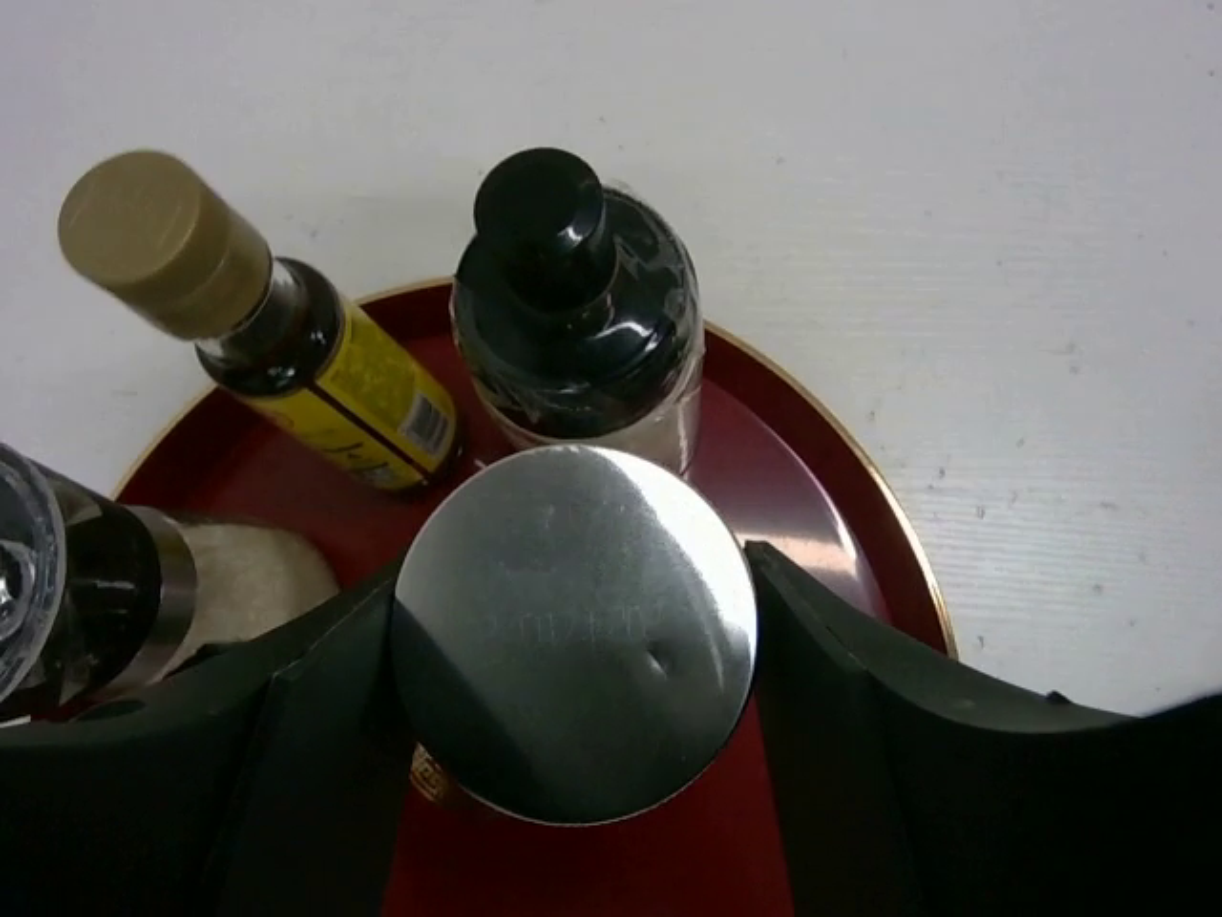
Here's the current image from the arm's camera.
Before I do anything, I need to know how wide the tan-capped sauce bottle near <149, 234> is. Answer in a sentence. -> The real width of the tan-capped sauce bottle near <149, 234> is roughly 3.4 centimeters.
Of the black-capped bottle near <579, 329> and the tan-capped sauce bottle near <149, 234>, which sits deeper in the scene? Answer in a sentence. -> Checking the black-capped bottle near <579, 329> against the tan-capped sauce bottle near <149, 234>, the farther from the camera turns out to be the black-capped bottle.
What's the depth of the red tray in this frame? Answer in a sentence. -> The camera's distance to the red tray comes out to 26.7 centimeters.
